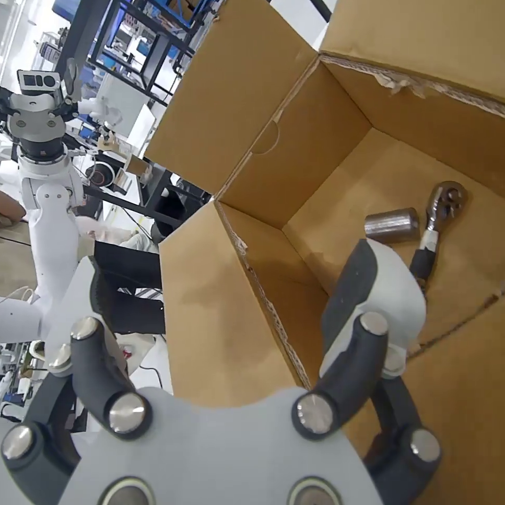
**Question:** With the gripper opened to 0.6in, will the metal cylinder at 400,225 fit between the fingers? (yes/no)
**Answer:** no

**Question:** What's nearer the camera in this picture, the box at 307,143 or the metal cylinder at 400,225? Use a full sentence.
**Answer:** Of the box at 307,143 and the metal cylinder at 400,225, the lower depth value goes to the metal cylinder.

